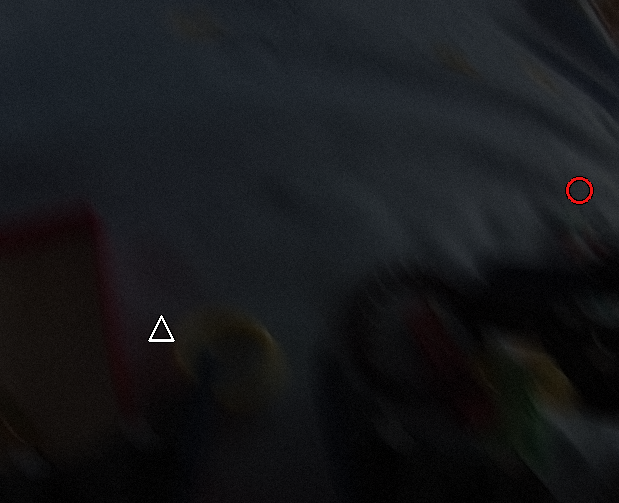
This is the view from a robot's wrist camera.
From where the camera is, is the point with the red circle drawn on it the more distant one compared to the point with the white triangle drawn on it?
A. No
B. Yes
B

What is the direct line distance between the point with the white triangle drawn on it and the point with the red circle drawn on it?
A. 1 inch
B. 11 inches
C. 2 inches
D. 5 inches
B

